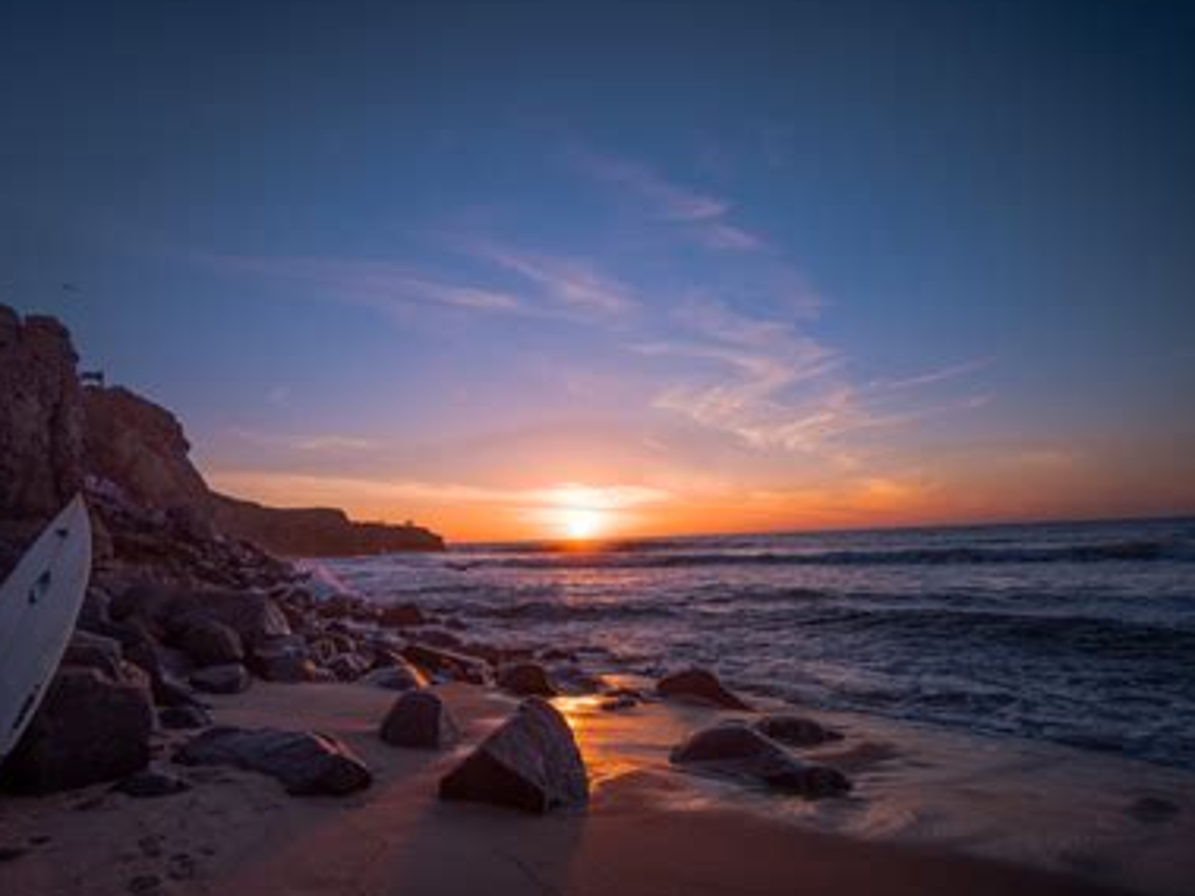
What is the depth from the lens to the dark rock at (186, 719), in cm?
426.8
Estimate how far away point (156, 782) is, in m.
2.94
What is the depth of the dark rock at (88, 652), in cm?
387.3
